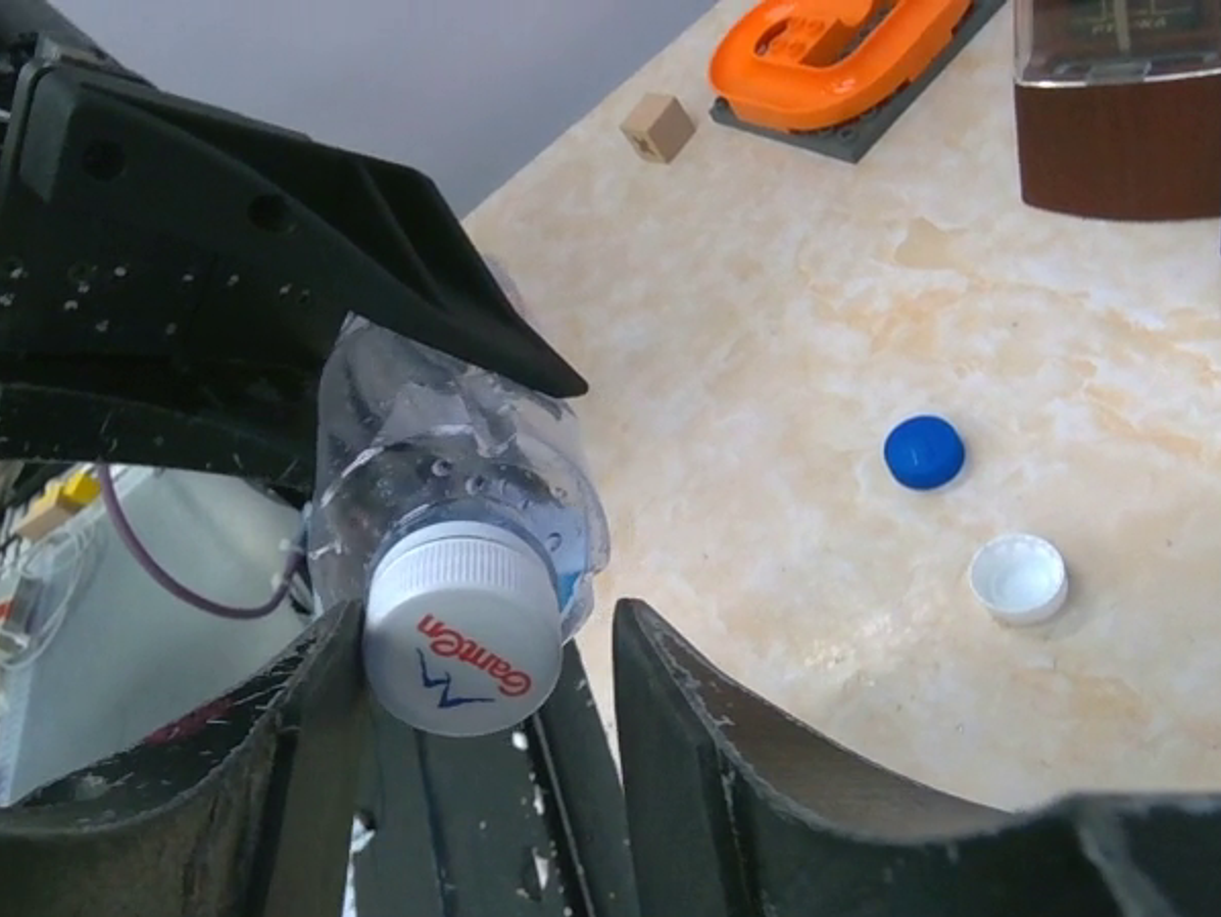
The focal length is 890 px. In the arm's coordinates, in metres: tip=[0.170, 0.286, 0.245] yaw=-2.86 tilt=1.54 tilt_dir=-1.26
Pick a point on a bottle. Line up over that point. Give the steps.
Bottle: pixel (460, 521)
Where the gripper would land: (493, 618)
Gap right in the image: about 0.003 m
Gap up in the image: about 0.010 m
Image right, in the arm's axes = (cos(yaw), sin(yaw)) = (cos(-2.86), sin(-2.86)) = (-0.961, -0.278)
Image up, in the arm's axes = (-sin(yaw), cos(yaw)) = (0.278, -0.961)
Move = gap right * image right + gap up * image up = 0.003 * (-0.961, -0.278) + 0.010 * (0.278, -0.961) = (0.000, -0.010) m
Target = tip + move = (0.170, 0.286) + (0.000, -0.010) = (0.170, 0.276) m
Distance to move = sqrt(0.000^2 + (-0.010)^2) = 0.010 m
Lined up to begin with (within 0.02 m)? 0.010 < 0.02, so yes
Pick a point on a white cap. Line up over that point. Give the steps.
White cap: pixel (464, 632)
Where the gripper would land: (493, 618)
Gap right in the image: about 0.003 m
Gap up in the image: about -0.010 m
Image right, in the arm's axes = (cos(yaw), sin(yaw)) = (cos(-2.86), sin(-2.86)) = (-0.961, -0.278)
Image up, in the arm's axes = (-sin(yaw), cos(yaw)) = (0.278, -0.961)
Move = gap right * image right + gap up * image up = 0.003 * (-0.961, -0.278) + (-0.010) * (0.278, -0.961) = (-0.006, 0.009) m
Target = tip + move = (0.170, 0.286) + (-0.006, 0.009) = (0.164, 0.295) m
Distance to move = sqrt((-0.006)^2 + 0.009^2) = 0.011 m
Lined up to begin with (within 0.02 m)? 0.011 < 0.02, so yes
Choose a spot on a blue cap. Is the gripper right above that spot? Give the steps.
Blue cap: pixel (921, 448)
Where the gripper would land: (493, 618)
Gap right in the image: about 0.057 m
Gap up in the image: about 0.162 m
Image right, in the arm's axes = (cos(yaw), sin(yaw)) = (cos(-2.86), sin(-2.86)) = (-0.961, -0.278)
Image up, in the arm's axes = (-sin(yaw), cos(yaw)) = (0.278, -0.961)
Move = gap right * image right + gap up * image up = 0.057 * (-0.961, -0.278) + 0.162 * (0.278, -0.961) = (-0.010, -0.172) m
Target = tip + move = (0.170, 0.286) + (-0.010, -0.172) = (0.160, 0.114) m
Distance to move = sqrt((-0.010)^2 + (-0.172)^2) = 0.172 m
Lined up (within 0.02 m)? 0.172 >= 0.02, so no
